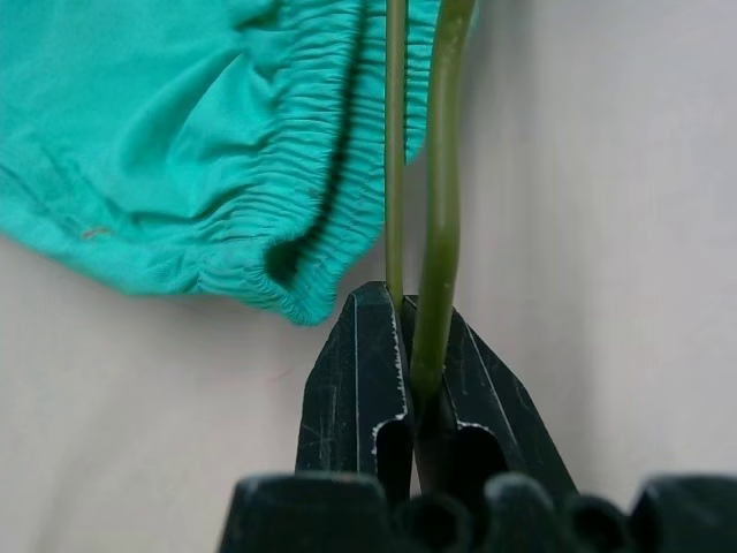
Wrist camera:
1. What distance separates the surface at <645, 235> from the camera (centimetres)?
It's roughly 13.9 centimetres from the lens.
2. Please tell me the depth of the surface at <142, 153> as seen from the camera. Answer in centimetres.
Depth: 12.0 centimetres.
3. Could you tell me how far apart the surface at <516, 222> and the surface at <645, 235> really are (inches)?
Looks like 1.6 inches.
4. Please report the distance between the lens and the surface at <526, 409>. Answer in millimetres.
Maybe 63 millimetres.
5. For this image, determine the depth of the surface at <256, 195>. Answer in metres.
0.109 metres, roughly.
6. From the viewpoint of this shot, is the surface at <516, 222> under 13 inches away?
yes
